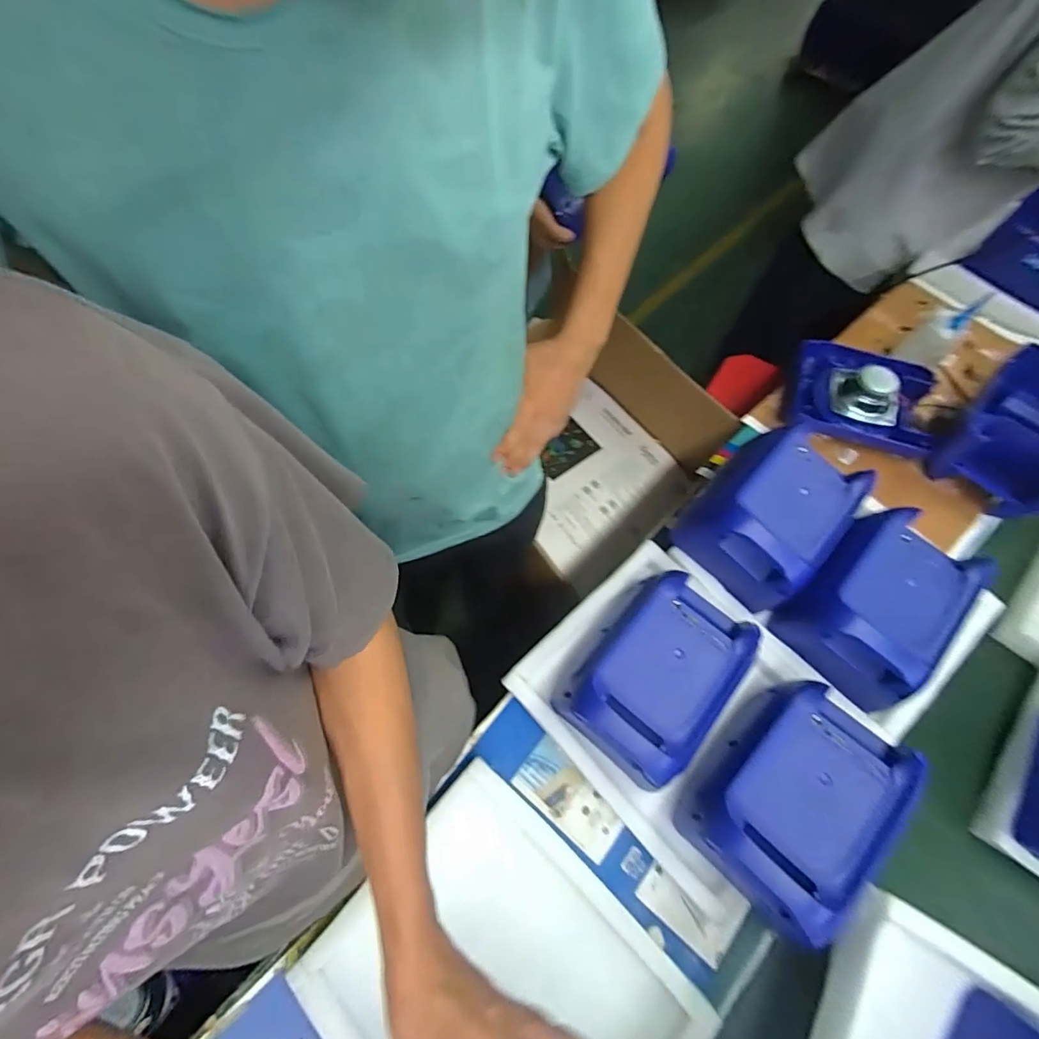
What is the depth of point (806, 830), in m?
0.468
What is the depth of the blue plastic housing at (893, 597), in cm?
62.7
